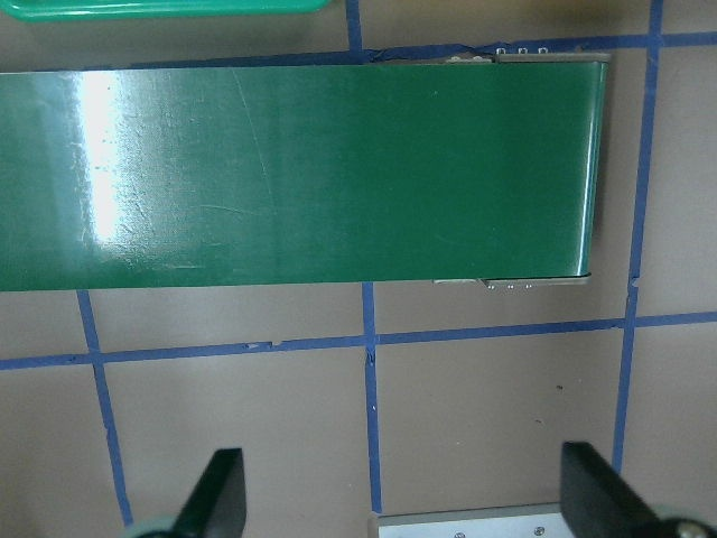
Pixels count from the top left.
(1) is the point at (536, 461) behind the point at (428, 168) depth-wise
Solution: Yes.
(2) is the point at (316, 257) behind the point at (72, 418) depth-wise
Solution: No.
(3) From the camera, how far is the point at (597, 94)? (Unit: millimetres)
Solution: 356
